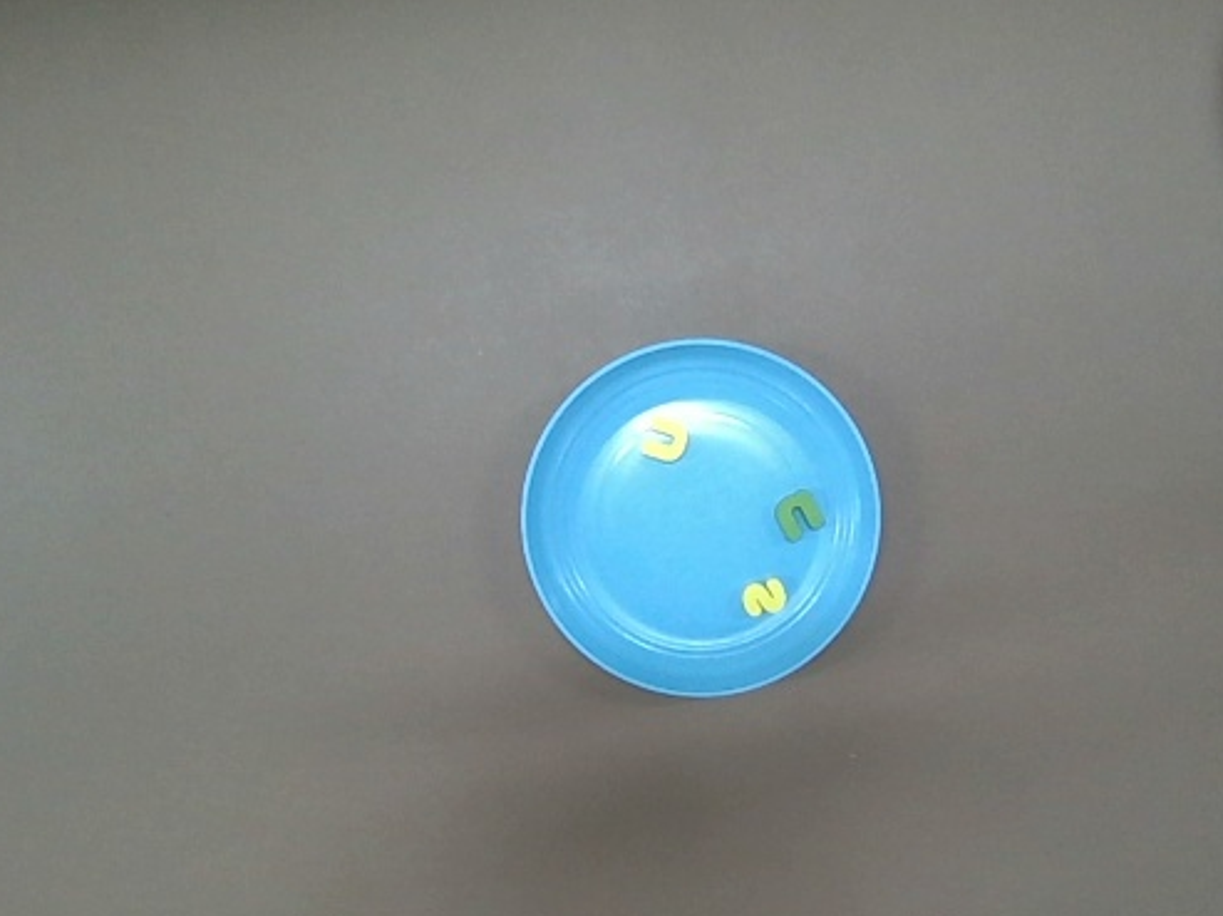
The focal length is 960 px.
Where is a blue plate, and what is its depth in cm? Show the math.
Position in the image: (700, 492)
Edges: (522, 518), (879, 518)
Size in pixels = 879 − 522 = 357 px
Physical size ≈ 19.8 cm
Depth = focal length × physical size ÷ size in pixels = 960 × 19.8 ÷ 357 = 53.2 cm
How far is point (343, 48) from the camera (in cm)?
51.4
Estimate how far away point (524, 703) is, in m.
0.568
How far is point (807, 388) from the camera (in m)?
0.525
